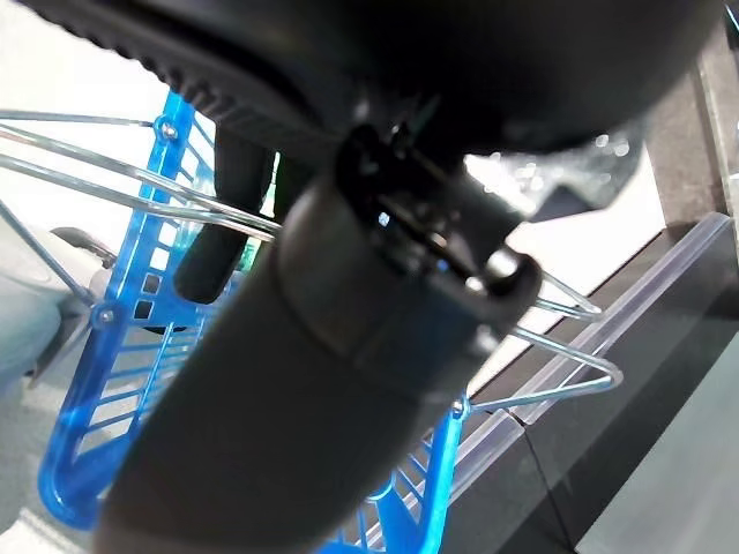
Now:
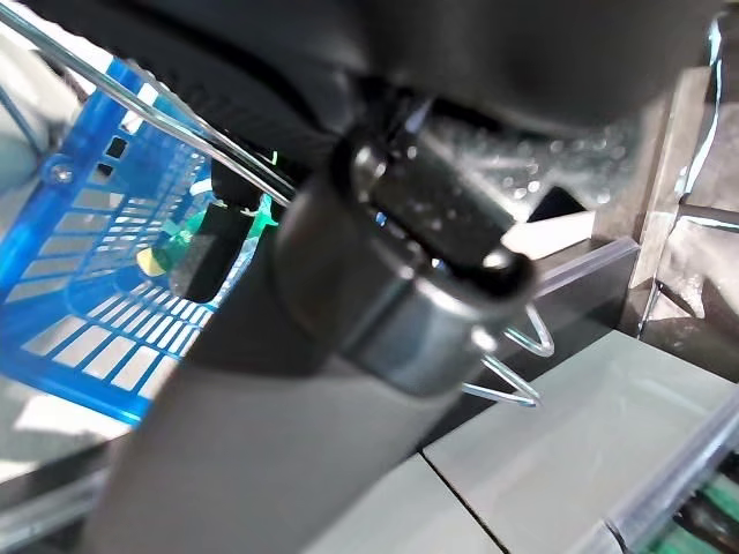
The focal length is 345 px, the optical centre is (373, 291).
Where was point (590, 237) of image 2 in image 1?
[666, 227]
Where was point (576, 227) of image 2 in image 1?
[646, 222]
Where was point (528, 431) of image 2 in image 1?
[699, 481]
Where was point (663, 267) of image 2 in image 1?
out of view
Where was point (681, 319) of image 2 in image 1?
out of view
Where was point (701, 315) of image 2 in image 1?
out of view
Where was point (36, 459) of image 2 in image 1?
out of view
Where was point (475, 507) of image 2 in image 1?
out of view
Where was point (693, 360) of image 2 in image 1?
out of view
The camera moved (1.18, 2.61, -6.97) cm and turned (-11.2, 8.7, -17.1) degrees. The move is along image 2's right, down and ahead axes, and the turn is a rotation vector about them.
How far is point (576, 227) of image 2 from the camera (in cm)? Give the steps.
Match in image 1: (646, 222)
Lens distortion: small
With the camera's turn undone = (646, 222) rotated by (11.2, -8.7, 17.1) degrees = (594, 233)
Shift in x = 594 - 576 = 18 px
Pixels from centre = 594 - 373 = 221 px
Depth = (focal length * move right - pixels from centre * move ahead) / shift = (345 * 1.18 - 221 * (-6.97)) / 18 = (407.1 - (-1540.37)) / 18 = 1947.47 / 18 = 108.2 cm
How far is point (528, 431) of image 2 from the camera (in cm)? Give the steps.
Match in image 1: (699, 481)
Lens distortion: too large to triangulate
Depth by eye ≈ 85.9 cm
